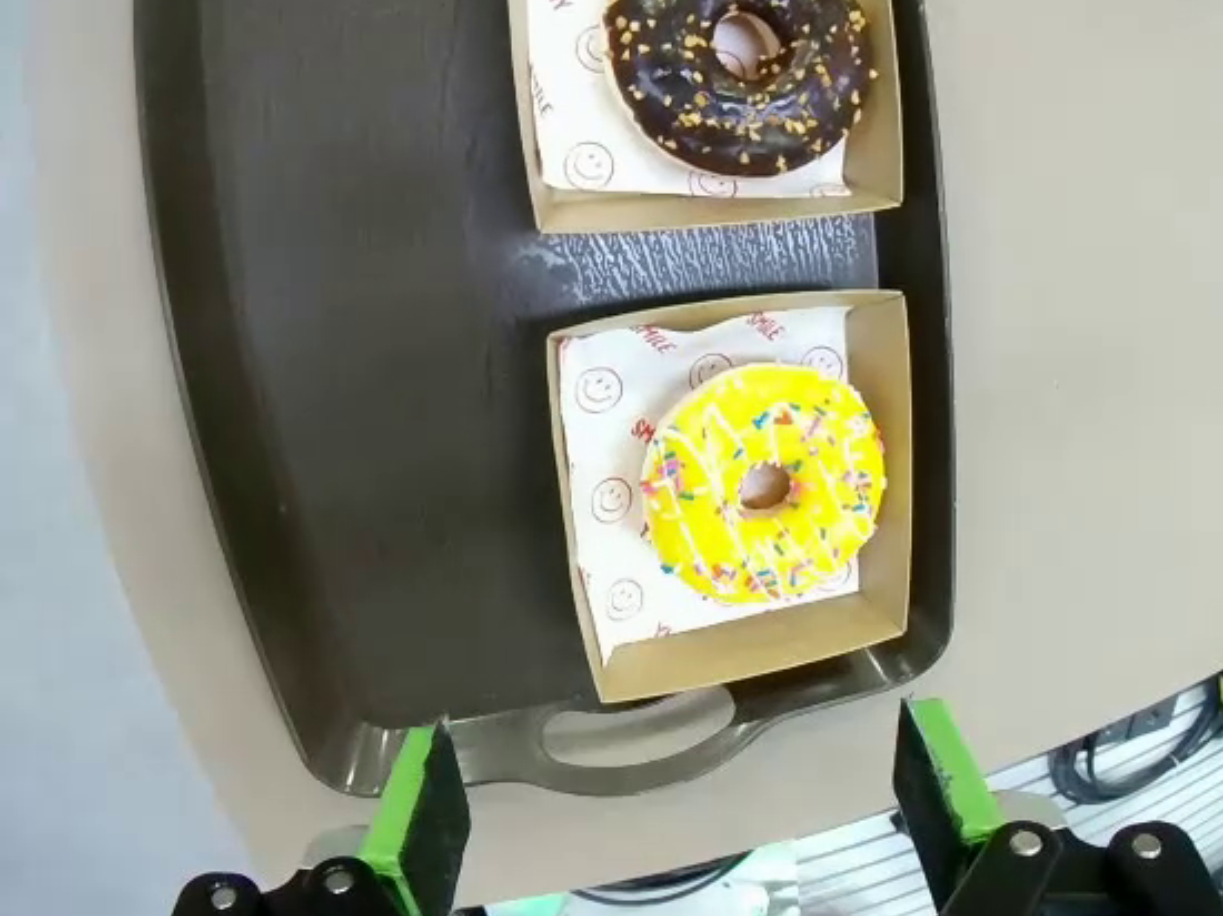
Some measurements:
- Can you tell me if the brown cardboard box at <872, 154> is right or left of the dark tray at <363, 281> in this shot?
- Right.
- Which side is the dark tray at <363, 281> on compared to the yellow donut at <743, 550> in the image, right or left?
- Left.
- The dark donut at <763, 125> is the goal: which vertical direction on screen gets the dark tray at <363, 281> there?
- Up.
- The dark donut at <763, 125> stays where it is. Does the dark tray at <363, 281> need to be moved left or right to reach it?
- Right.
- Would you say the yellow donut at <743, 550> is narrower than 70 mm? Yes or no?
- No.
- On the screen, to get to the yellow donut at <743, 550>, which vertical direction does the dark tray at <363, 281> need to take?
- Down.
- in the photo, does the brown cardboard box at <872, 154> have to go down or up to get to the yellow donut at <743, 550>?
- Down.
